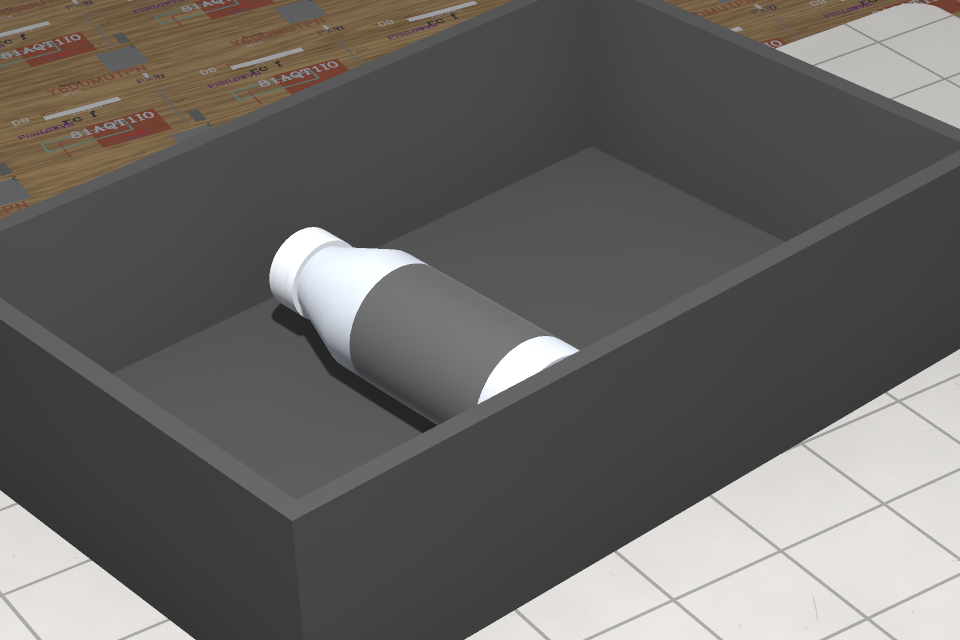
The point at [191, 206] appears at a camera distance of 37.7 inches.
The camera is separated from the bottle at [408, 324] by 35.8 inches.
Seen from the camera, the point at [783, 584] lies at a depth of 33.6 inches.
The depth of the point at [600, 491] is 33.6 inches.
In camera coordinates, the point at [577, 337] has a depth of 38.2 inches.
